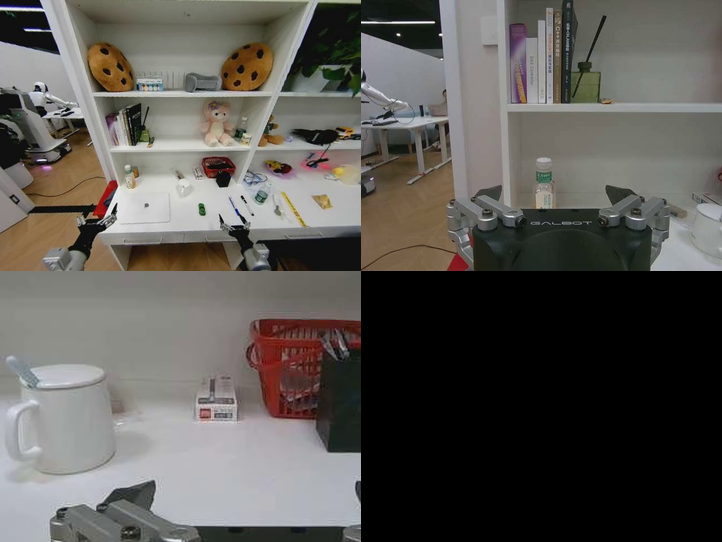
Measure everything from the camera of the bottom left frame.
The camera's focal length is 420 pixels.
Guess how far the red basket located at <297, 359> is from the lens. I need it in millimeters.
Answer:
524
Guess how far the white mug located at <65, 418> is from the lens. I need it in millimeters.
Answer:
432
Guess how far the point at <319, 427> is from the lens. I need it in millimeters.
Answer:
518
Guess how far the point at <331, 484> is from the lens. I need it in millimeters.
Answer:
410
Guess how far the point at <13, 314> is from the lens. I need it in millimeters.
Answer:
767
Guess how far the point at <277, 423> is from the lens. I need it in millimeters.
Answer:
564
